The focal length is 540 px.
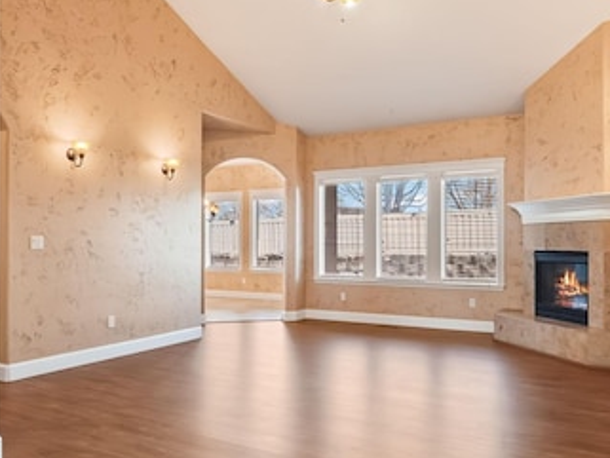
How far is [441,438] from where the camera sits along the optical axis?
3.49 metres

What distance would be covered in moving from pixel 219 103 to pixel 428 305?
168 inches

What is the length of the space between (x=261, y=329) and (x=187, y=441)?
454 cm

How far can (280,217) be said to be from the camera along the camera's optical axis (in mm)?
11587

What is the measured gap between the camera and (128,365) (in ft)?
18.1

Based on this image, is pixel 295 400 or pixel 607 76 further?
pixel 607 76

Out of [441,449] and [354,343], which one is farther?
[354,343]

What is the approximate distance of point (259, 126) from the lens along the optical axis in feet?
27.9

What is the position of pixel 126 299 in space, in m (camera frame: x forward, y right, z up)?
(6.10, -2.02, -0.80)

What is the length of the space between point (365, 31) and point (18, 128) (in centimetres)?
393

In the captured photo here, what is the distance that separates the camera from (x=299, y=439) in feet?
11.3

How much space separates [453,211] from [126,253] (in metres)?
4.74

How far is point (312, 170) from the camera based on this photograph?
9.29 metres

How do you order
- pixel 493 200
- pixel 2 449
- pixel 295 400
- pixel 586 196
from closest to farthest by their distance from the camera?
pixel 2 449 → pixel 295 400 → pixel 586 196 → pixel 493 200

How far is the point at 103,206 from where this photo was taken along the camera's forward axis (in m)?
5.87

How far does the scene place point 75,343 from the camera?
5.50 m

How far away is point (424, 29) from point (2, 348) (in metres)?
5.53

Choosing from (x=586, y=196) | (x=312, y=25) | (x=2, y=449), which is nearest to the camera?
(x=2, y=449)

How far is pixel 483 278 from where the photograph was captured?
7.89 meters

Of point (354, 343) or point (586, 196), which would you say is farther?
point (354, 343)

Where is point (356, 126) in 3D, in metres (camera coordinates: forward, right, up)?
(8.75, 0.82, 1.63)

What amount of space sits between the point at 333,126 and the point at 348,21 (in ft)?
8.42

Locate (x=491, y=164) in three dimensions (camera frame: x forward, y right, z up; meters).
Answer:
(7.81, 2.67, 0.92)
